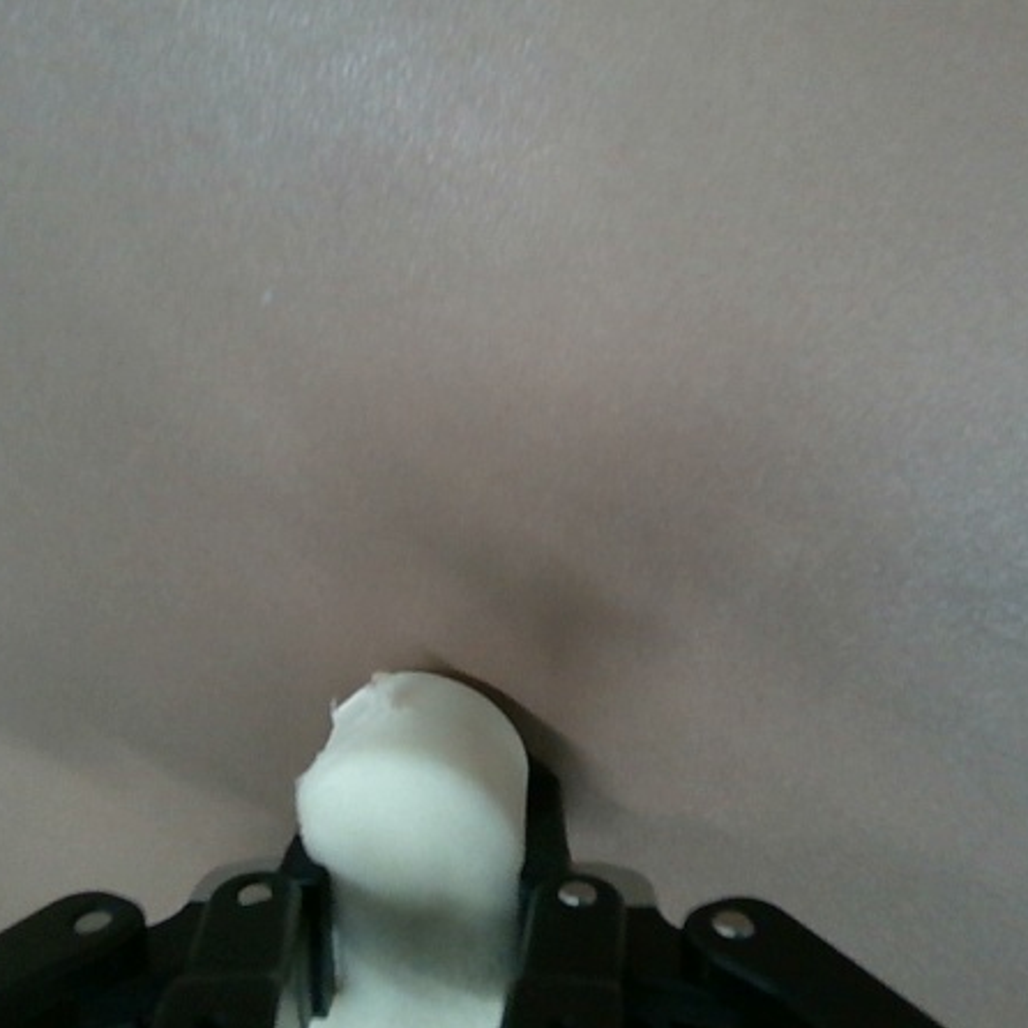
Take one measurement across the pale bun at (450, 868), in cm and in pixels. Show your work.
True span ≈ 2.8 cm
Edge pixels: (326, 868), (522, 868)
Span in the image = 522 - 326 = 196 px
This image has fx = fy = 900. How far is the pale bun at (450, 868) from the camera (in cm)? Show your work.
Depth = focal length × true span / span in the image = 900 × 2.8 / 196 = 12.9 cm
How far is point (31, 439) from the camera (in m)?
0.156
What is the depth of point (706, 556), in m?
0.147
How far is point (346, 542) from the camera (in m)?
0.154
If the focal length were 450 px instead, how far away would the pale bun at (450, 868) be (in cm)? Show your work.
Depth = focal length × true span / span in the image = 450 × 2.8 / 196 = 6.4 cm
